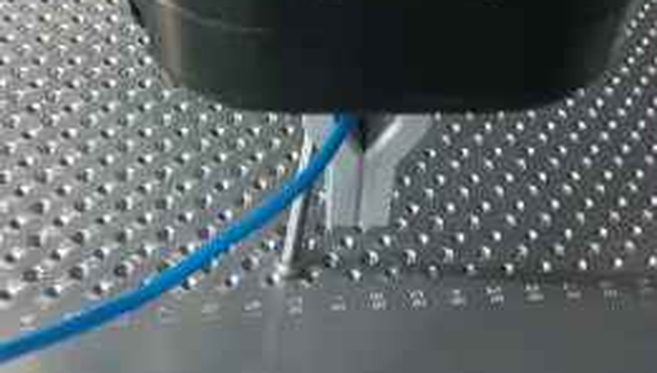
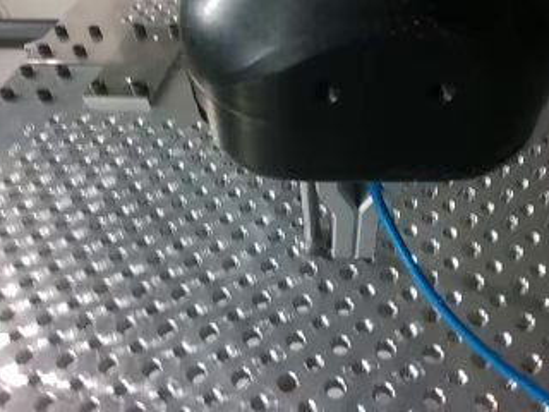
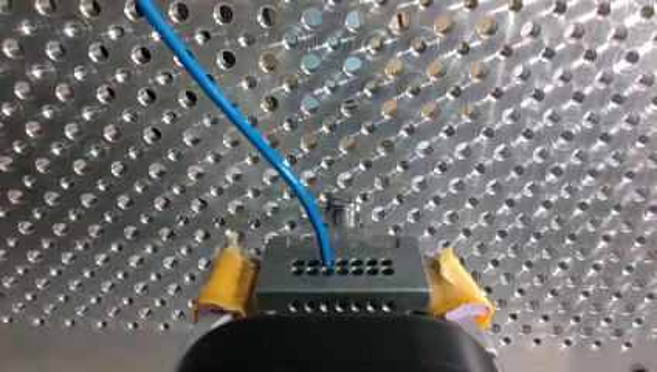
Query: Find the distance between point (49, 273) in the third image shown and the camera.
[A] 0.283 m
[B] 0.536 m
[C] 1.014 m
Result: A
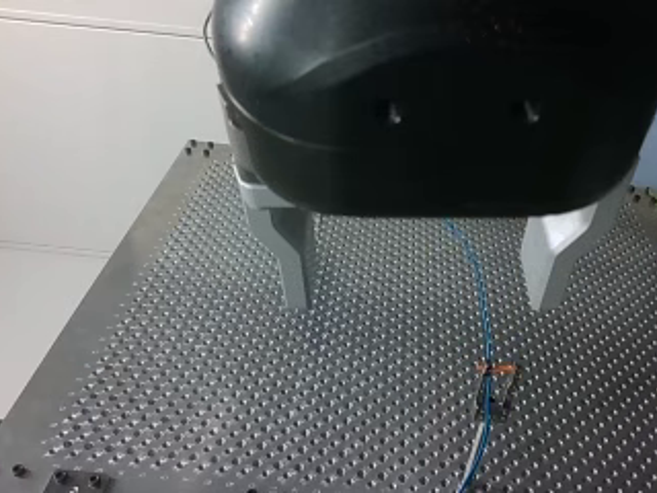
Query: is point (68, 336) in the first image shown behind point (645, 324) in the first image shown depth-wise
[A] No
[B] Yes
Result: A
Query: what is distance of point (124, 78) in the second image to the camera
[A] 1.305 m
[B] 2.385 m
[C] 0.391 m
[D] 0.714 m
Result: C
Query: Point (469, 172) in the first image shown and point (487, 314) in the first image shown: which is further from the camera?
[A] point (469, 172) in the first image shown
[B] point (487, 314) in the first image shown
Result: A
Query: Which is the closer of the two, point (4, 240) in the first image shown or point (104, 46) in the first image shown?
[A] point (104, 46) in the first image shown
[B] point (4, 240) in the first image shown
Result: B
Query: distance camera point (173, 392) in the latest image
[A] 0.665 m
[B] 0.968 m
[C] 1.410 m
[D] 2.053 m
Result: A
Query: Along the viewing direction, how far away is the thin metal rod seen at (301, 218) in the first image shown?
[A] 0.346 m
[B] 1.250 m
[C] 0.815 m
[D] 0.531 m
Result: A
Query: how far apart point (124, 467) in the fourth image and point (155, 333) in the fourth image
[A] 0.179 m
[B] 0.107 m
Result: A
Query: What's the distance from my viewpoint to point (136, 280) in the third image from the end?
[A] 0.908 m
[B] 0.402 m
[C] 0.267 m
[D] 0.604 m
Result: C
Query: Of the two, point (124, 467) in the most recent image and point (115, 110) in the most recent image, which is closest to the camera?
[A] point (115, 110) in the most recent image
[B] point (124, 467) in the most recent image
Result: B
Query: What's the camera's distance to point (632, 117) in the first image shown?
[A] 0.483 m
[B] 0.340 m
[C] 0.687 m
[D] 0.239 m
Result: A
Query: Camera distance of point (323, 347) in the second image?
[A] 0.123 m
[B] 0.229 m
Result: B
